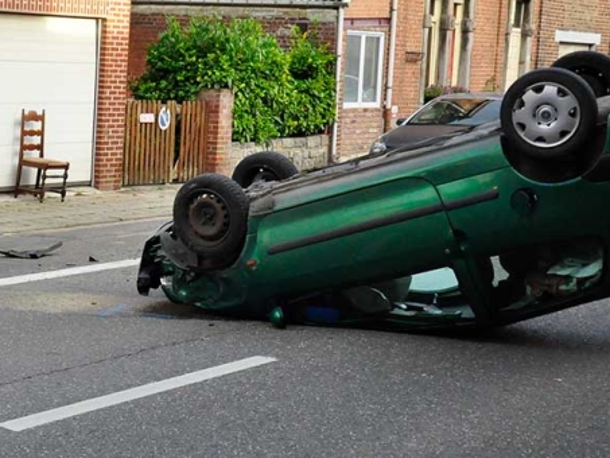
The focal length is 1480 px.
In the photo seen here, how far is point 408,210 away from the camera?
8.79 m

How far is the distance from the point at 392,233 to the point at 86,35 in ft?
36.5

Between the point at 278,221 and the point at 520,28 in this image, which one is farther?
the point at 520,28

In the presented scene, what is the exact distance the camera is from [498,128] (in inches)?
347

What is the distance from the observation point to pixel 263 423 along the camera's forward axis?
7.19 metres

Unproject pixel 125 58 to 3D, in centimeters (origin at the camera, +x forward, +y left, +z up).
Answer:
(1958, 238, 226)

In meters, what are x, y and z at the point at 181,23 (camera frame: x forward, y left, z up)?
(24.97, 2.10, 3.47)

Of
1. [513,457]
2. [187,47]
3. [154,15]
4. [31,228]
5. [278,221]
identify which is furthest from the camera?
[154,15]

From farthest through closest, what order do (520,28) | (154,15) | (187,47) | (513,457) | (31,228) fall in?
(520,28) > (154,15) > (187,47) > (31,228) > (513,457)

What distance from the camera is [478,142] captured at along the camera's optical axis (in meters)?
8.73

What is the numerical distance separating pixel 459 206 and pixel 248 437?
2360 millimetres

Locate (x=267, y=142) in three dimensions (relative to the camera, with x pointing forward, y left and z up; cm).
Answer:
(2194, 56, 129)

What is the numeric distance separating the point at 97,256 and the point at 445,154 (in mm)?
5297

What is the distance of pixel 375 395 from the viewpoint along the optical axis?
7855mm

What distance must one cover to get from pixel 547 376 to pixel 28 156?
10.9 metres

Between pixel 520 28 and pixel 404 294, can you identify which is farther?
pixel 520 28

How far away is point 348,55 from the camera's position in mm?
26842

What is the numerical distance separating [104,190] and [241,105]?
9.74 feet

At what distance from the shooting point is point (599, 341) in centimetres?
971

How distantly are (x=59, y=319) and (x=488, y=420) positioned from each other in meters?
3.49

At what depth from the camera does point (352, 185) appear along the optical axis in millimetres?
8976

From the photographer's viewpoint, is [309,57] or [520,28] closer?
[309,57]

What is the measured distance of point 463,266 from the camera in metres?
8.75
